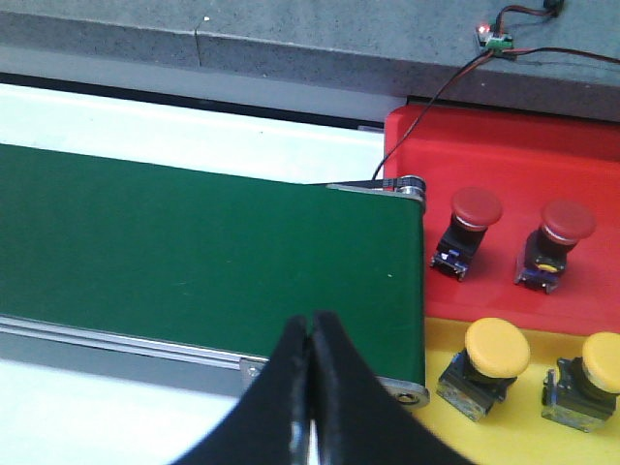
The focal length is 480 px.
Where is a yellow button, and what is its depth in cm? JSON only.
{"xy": [496, 346], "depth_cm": 28.8}
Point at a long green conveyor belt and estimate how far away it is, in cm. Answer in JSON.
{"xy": [134, 249], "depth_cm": 33.3}
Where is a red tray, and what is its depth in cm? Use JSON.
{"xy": [533, 159], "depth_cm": 50.8}
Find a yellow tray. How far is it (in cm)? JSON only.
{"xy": [513, 435], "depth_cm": 32.9}
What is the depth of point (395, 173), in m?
0.448
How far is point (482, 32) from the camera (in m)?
0.478
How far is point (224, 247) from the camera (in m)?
0.337
